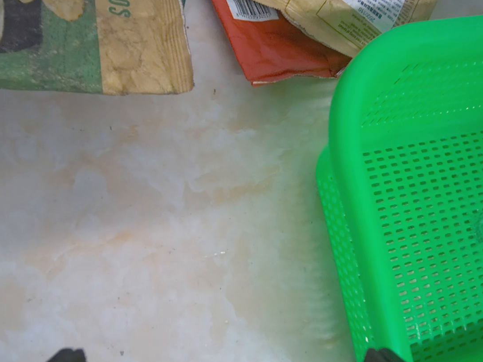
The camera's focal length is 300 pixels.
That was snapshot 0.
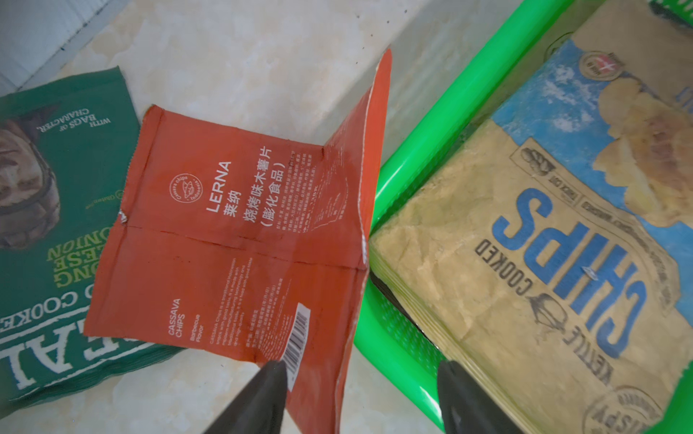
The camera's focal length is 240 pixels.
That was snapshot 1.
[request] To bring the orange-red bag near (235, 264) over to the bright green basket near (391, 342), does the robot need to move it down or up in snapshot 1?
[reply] Down.
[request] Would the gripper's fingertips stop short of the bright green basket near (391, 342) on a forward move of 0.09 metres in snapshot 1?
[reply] Nope.
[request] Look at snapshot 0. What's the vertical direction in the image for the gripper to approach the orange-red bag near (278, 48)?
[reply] Up.
